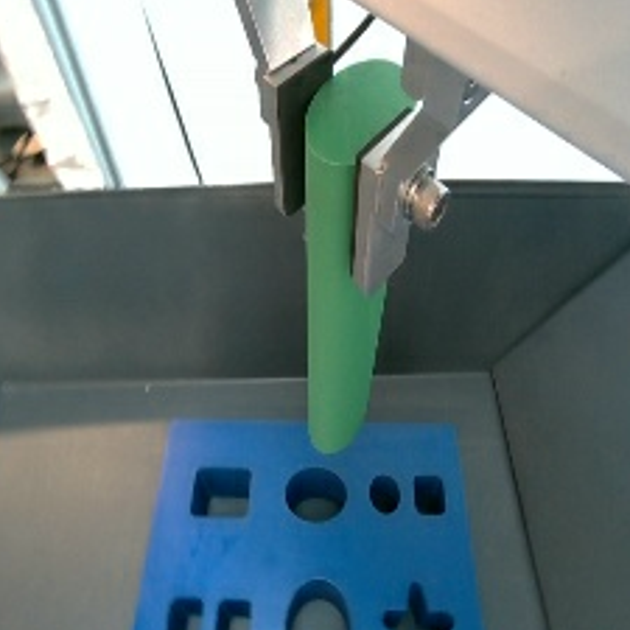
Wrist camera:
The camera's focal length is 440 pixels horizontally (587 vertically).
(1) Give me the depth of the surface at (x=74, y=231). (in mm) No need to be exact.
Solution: 355
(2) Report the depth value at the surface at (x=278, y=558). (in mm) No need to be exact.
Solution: 308
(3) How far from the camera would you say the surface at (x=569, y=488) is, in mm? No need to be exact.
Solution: 339
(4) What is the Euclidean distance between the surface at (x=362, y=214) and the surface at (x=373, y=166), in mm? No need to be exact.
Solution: 13
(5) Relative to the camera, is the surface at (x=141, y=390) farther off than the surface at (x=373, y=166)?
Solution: Yep
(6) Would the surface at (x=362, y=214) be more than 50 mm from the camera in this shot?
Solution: Yep
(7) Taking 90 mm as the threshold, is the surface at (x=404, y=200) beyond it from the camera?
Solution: Yep
